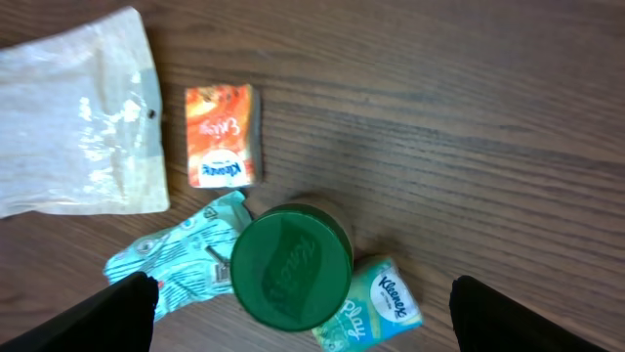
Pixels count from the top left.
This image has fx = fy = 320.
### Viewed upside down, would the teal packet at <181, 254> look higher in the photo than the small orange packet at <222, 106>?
Yes.

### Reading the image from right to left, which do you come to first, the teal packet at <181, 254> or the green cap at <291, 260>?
The green cap.

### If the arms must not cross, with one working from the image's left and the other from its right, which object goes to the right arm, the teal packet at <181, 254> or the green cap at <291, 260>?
The green cap.

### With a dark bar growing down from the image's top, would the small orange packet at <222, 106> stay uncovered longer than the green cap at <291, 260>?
No.

